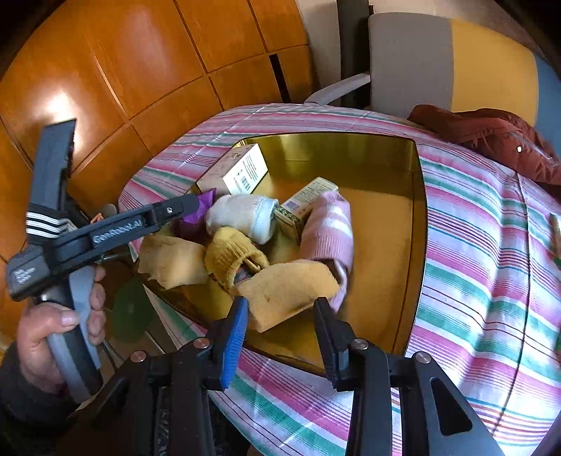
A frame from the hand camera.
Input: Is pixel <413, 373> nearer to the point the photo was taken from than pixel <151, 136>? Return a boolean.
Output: True
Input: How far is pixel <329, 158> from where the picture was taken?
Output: Approximately 29.8 centimetres.
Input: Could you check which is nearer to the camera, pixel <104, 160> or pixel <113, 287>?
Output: Pixel <104, 160>.
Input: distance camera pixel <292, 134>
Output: Somewhere near 29.3 centimetres.
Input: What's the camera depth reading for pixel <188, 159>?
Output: 47.1 centimetres from the camera.
